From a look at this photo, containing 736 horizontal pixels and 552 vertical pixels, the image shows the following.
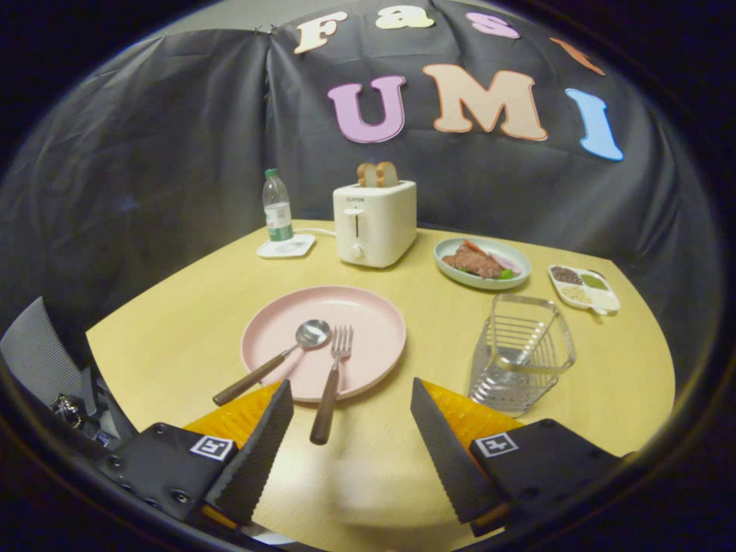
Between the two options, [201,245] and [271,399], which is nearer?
[271,399]

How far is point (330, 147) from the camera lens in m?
0.766

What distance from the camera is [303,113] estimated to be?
719 millimetres

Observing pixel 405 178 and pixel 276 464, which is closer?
pixel 276 464

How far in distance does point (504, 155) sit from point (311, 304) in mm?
690

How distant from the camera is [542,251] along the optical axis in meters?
0.552

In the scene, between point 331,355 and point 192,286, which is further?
point 192,286

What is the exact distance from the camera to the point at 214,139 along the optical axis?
646mm

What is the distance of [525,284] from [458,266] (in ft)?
0.476

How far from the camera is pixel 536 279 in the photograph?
0.427 meters

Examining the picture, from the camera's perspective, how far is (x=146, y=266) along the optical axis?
0.588 m

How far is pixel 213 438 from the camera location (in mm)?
59

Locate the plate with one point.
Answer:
[373,314]

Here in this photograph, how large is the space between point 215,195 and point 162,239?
269 mm

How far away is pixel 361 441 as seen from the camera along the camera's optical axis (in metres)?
0.182

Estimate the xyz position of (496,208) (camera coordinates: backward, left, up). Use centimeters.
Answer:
(-66.0, -38.7, 23.7)

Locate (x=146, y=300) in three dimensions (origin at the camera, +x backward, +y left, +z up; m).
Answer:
(-0.416, 0.524, -0.060)

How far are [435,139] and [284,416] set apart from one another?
0.804 meters
